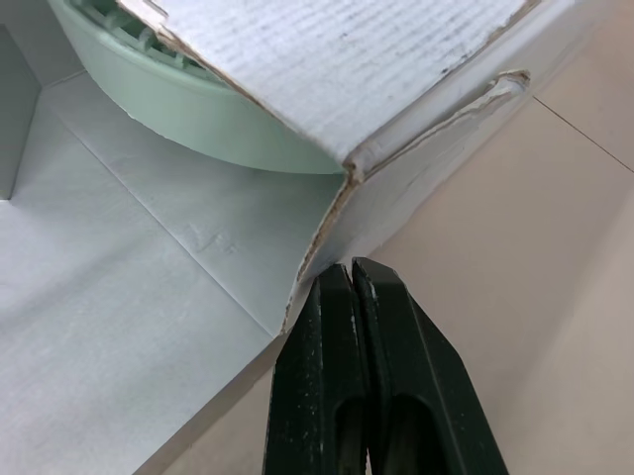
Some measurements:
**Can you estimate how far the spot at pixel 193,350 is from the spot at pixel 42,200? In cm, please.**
I'd say 7.0 cm.

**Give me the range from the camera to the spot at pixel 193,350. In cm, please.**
Around 10.7 cm.

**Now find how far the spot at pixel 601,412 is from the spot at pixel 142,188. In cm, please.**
Close to 16.6 cm.

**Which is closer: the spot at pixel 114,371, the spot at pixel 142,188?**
The spot at pixel 114,371, it seems.

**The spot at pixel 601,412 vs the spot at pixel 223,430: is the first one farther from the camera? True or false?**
True

